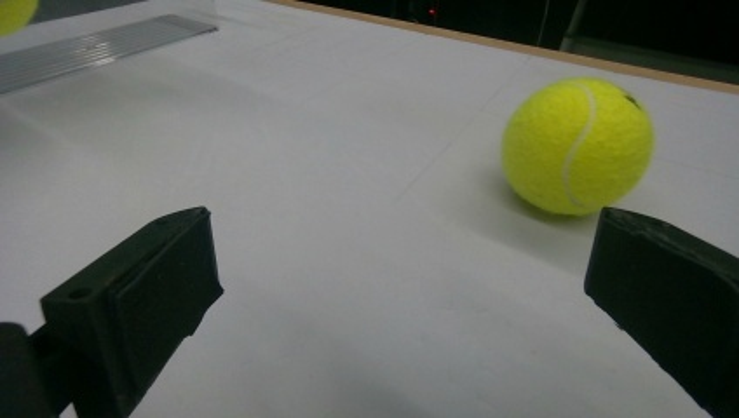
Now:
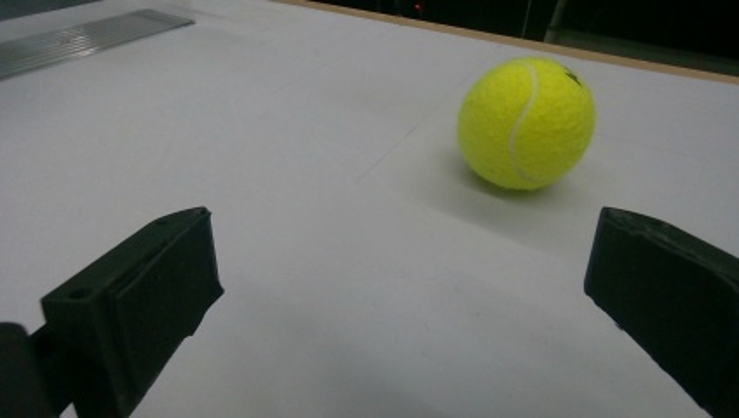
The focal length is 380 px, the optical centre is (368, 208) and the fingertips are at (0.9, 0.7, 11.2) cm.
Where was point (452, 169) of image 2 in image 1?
[493, 191]
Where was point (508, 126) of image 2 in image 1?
[562, 151]
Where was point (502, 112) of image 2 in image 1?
[557, 136]
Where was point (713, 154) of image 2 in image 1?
out of view
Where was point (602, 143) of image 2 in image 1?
[657, 168]
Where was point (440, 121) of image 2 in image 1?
[475, 137]
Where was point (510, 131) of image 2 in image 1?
[565, 156]
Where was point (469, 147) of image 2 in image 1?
[517, 170]
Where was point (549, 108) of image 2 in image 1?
[609, 134]
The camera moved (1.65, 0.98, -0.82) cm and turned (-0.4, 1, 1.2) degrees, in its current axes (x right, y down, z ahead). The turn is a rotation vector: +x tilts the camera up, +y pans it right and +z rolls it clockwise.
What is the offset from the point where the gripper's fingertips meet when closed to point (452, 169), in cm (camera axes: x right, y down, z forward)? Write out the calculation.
Same point in image 1: (493, 191)
Lens distortion: small
Without the rotation = (493, 191) rotated by (0.4, -1, -1.2) degrees = (485, 186)
Parallax in x = 485 − 452 = 33 px
Pixels from centre = 485 − 368 = 117 px
Depth = (focal length × move right − pixels from centre × move ahead) / parallax = (380 × 1.65 − 117 × (-0.82)) / 33 = (627 − (-95.94)) / 33 = 722.94 / 33 = 21.9 cm
Right of the camera = (x − centre x) × depth / focal length = (452 − 368) × 21.9 / 380 = 4.8 cm
Down from the camera = (y − centre y) × depth / focal length = (169 − 208) × 21.9 / 380 = -2.2 cm
From the fingertips = (right, down, depth) − fingertips = (4.8, -2.2, 21.9) − (0.9, 0.7, 11.2) = (3.9, -2.9, 10.7) cm
Between the fingers? no
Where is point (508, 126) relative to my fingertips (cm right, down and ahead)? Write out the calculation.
Same point in image 1: (562, 151)
Lens distortion: small
Without the rotation = (562, 151) rotated by (0.4, -1, -1.2) degrees = (553, 145)
Parallax in x = 553 − 508 = 45 px
Pixels from centre = 553 − 368 = 185 px
Depth = (focal length × move right − pixels from centre × move ahead) / parallax = (380 × 1.65 − 185 × (-0.82)) / 45 = (627 − (-151.7)) / 45 = 778.7 / 45 = 17.3 cm
Right of the camera = (x − centre x) × depth / focal length = (508 − 368) × 17.3 / 380 = 6.4 cm
Down from the camera = (y − centre y) × depth / focal length = (126 − 208) × 17.3 / 380 = -3.7 cm
From the fingertips = (right, down, depth) − fingertips = (6.4, -3.7, 17.3) − (0.9, 0.7, 11.2) = (5.5, -4.4, 6.1) cm
Between the fingers? no
